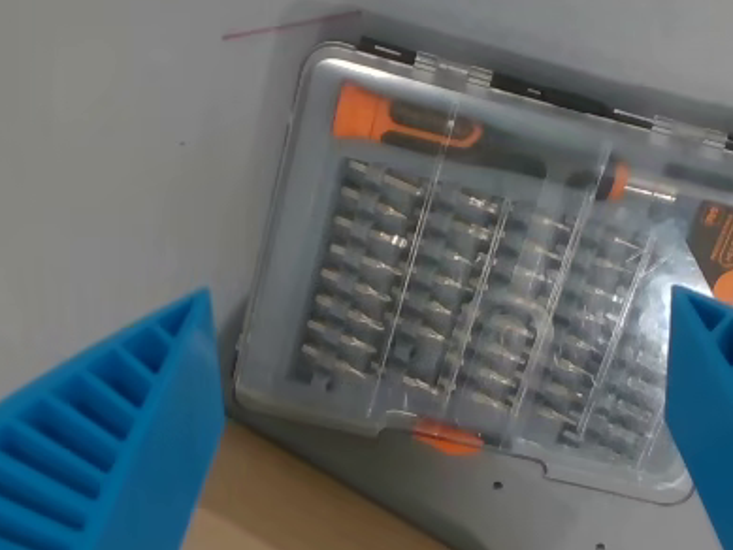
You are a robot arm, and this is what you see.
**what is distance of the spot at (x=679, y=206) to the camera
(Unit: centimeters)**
36.8 cm

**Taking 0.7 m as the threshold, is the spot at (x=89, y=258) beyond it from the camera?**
no

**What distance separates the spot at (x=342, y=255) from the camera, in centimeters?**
38.6 cm

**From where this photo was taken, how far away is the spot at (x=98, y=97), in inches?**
15.2 in

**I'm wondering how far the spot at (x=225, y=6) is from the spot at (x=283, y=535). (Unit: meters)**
0.176 m

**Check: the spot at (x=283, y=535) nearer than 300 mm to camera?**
no

